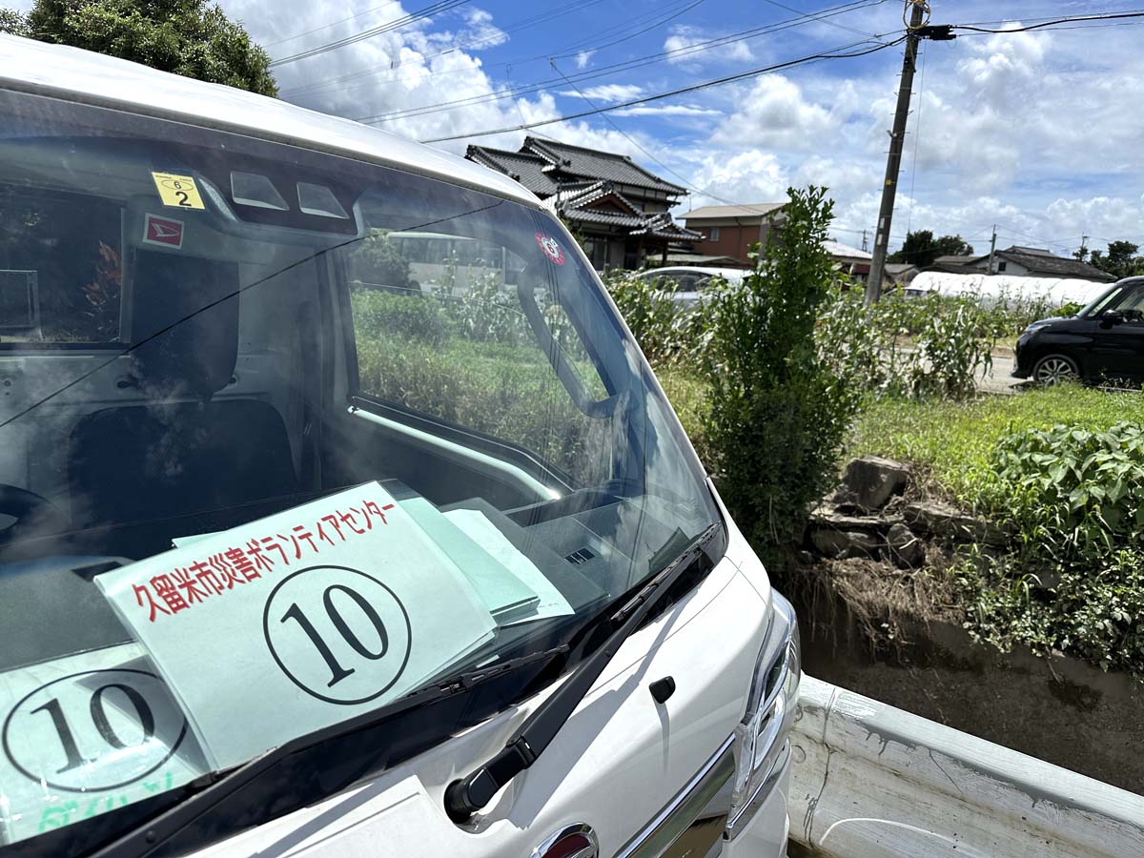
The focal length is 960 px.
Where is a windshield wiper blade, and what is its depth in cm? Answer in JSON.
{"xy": [564, 696], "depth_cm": 83.2}
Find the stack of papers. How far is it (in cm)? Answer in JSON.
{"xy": [299, 620], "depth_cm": 77.3}
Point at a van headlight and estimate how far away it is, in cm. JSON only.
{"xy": [766, 719], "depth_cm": 107.2}
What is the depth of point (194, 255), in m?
0.99
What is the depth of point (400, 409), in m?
1.34
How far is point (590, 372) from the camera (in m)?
1.25
